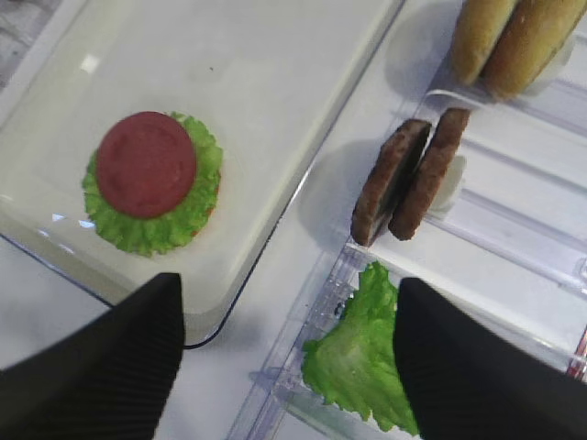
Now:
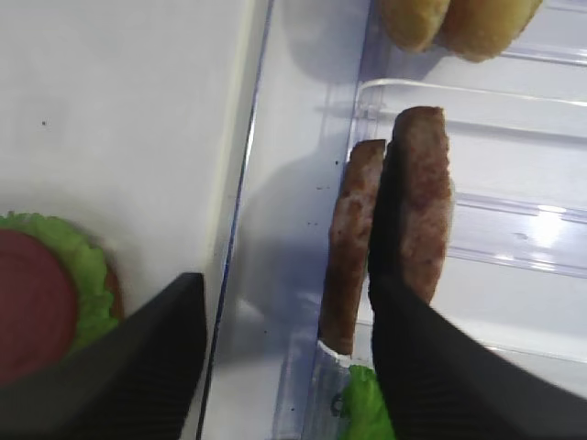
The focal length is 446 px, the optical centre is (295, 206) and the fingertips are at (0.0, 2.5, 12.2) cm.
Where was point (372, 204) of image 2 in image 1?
[411, 139]
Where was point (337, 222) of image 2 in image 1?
[388, 141]
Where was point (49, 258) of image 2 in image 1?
[190, 144]
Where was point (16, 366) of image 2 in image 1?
[140, 204]
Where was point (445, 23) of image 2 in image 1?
[487, 65]
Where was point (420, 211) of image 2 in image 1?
[439, 148]
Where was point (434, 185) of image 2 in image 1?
[451, 138]
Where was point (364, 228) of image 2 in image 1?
[403, 148]
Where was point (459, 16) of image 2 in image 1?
[497, 66]
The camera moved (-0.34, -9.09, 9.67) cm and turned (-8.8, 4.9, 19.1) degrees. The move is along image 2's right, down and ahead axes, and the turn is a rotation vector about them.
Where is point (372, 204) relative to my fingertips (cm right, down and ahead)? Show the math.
In image 1: (411, 139)
Lens distortion: small
Without the rotation = (411, 139) rotated by (8.8, -4.9, -19.1) degrees = (335, 40)
Disparity in y = 40 - 204 = -164 px
Pixels from centre = 40 - 206 = -166 px
Depth = (focal length * move down - pixels from centre * move ahead) / disparity = (446 * (-9.09) - (-166) * 9.67) / (-164) = (-4054.14 - (-1605.22)) / (-164) = -2448.92 / (-164) = 14.9 cm
Right of the camera = (x - centre x) * depth / focal length = (372 - 295) * 14.9 / 446 = 2.6 cm
Down from the camera = (y - centre y) * depth / focal length = (204 - 206) * 14.9 / 446 = -0.1 cm
Offset = (right, down, depth) - fingertips = (2.6, -0.1, 14.9) - (0.0, 2.5, 12.2) = (2.6, -2.6, 2.7) cm
If I closed now, would that point be between the fingertips? no
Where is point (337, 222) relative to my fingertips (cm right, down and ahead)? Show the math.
In image 1: (388, 141)
Lens distortion: small
Without the rotation = (388, 141) rotated by (8.8, -4.9, -19.1) degrees = (314, 50)
Disparity in y = 50 - 222 = -172 px
Pixels from centre = 50 - 206 = -156 px
Depth = (focal length * move down - pixels from centre * move ahead) / disparity = (446 * (-9.09) - (-156) * 9.67) / (-172) = (-4054.14 - (-1508.52)) / (-172) = -2545.62 / (-172) = 14.8 cm
Right of the camera = (x - centre x) * depth / focal length = (337 - 295) * 14.8 / 446 = 1.4 cm
Down from the camera = (y - centre y) * depth / focal length = (222 - 206) * 14.8 / 446 = 0.5 cm
Offset = (right, down, depth) - fingertips = (1.4, 0.5, 14.8) - (0.0, 2.5, 12.2) = (1.4, -2.0, 2.6) cm
If I closed now, would that point be between the fingertips? no
